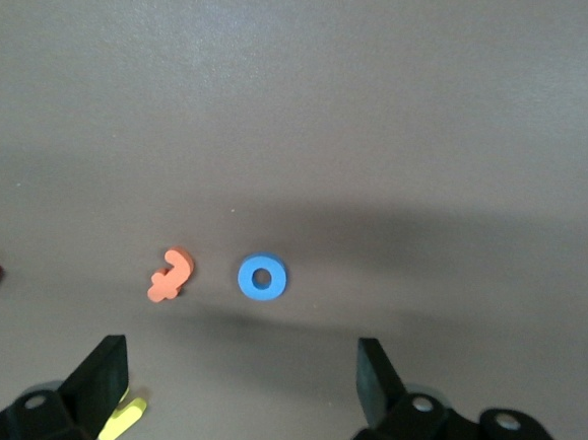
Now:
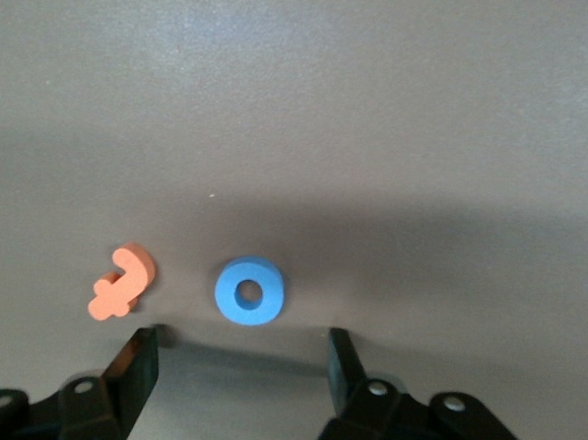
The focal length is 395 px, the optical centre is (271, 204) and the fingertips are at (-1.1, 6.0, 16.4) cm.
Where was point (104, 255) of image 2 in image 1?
[156, 256]
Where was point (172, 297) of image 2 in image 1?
[206, 283]
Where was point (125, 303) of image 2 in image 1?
[174, 289]
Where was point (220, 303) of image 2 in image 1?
[242, 286]
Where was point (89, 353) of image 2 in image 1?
[149, 326]
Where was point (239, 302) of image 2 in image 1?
[255, 284]
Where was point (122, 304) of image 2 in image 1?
[172, 290]
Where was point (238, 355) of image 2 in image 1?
[255, 322]
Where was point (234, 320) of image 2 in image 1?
[251, 297]
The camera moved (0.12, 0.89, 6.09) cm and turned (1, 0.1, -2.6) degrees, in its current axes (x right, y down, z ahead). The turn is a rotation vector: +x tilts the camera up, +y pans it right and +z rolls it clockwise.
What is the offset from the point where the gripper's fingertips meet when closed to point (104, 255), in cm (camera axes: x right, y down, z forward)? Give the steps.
Same point in image 1: (156, 256)
Lens distortion: small
With the camera's turn undone = (156, 256) rotated by (-1, -0.1, 2.6) degrees = (153, 258)
Shift in x = 153 - 104 = 49 px
Pixels from centre = 153 - 271 = -118 px
Depth = (focal length * move right - pixels from centre * move ahead) / shift = (395 * 0.12 - (-118) * 6.09) / 49 = (47.4 - (-718.62)) / 49 = 766.02 / 49 = 15.6 cm
Right of the camera = (x - centre x) * depth / focal length = (104 - 271) * 15.6 / 395 = -6.6 cm
Down from the camera = (y - centre y) * depth / focal length = (255 - 204) * 15.6 / 395 = 2.0 cm
Offset = (right, down, depth) - fingertips = (-6.6, 2.0, 15.6) - (-1.1, 6.0, 16.4) = (-5.5, -4.0, -0.8) cm
Between the fingers? no
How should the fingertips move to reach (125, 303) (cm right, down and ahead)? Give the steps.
Same point in image 1: (174, 289)
Lens distortion: small
With the camera's turn undone = (174, 289) rotated by (-1, -0.1, 2.6) degrees = (169, 292)
Shift in x = 169 - 125 = 44 px
Pixels from centre = 169 - 271 = -102 px
Depth = (focal length * move right - pixels from centre * move ahead) / shift = (395 * 0.12 - (-102) * 6.09) / 44 = (47.4 - (-621.18)) / 44 = 668.58 / 44 = 15.2 cm
Right of the camera = (x - centre x) * depth / focal length = (125 - 271) * 15.2 / 395 = -5.6 cm
Down from the camera = (y - centre y) * depth / focal length = (303 - 204) * 15.2 / 395 = 3.8 cm
Offset = (right, down, depth) - fingertips = (-5.6, 3.8, 15.2) - (-1.1, 6.0, 16.4) = (-4.5, -2.2, -1.2) cm
Between the fingers? no
